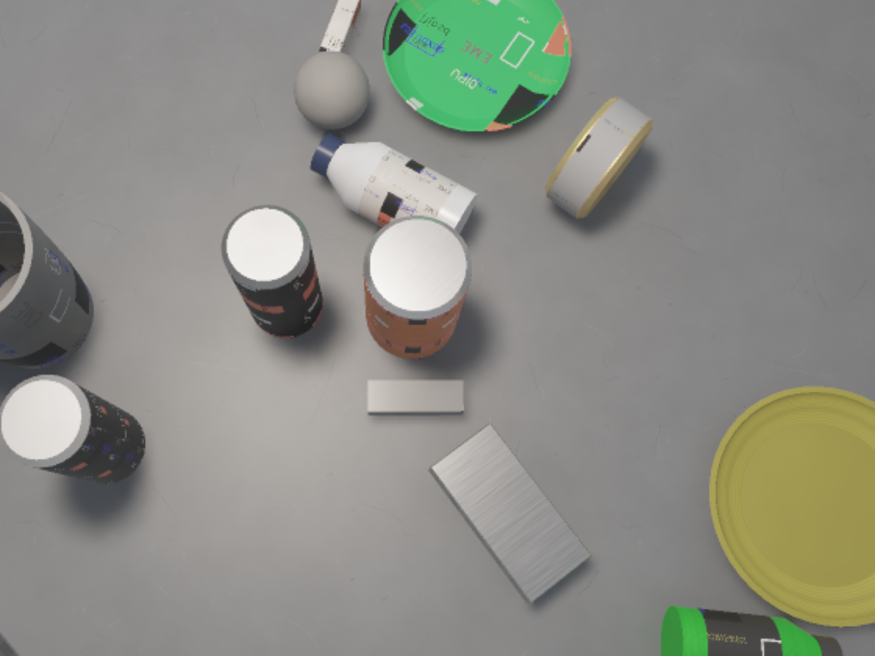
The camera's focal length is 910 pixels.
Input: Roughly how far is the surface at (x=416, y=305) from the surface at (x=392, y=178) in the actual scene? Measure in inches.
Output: 5.2 inches.
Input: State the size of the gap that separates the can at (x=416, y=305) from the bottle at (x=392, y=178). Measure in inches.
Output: 0.4 inches.
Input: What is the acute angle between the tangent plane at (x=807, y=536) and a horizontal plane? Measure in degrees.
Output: 0 deg.
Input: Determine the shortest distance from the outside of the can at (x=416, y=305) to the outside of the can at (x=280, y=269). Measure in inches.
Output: 1.2 inches.
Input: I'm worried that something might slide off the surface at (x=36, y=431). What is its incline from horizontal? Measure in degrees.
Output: 0 deg.
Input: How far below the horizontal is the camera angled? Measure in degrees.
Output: 76 deg.
